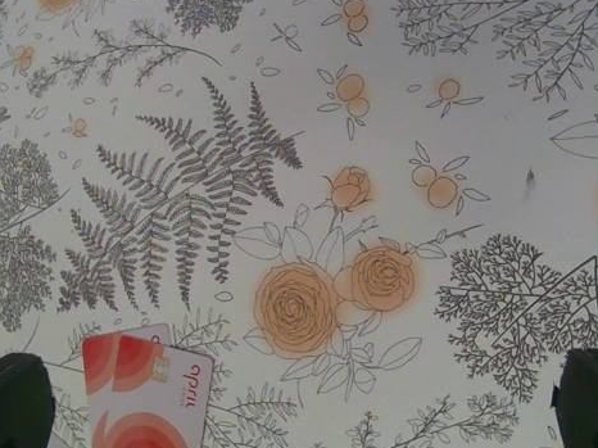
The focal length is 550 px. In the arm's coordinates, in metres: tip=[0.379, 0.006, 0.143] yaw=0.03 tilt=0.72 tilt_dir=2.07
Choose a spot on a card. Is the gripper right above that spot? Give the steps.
Card: pixel (146, 410)
Where the gripper would land: (441, 328)
Offset right in the image ≈ -0.138 m
Offset up in the image ≈ -0.041 m
Image right, in the arm's axes = (cos(yaw), sin(yaw)) = (cos(0.03), sin(0.03)) = (1.000, 0.030)
Image up, in the arm's axes = (-sin(yaw), cos(yaw)) = (-0.030, 1.000)
Move = offset right * image right + offset up * image up = -0.138 * (1.000, 0.030) + (-0.041) * (-0.030, 1.000) = (-0.137, -0.045) m
Target = tip + move = (0.379, 0.006) + (-0.137, -0.045) = (0.242, -0.039) m
Length of the move = sqrt((-0.137)^2 + (-0.045)^2) = 0.144 m
Lined up (within 0.02 m)? 0.144 >= 0.02, so no
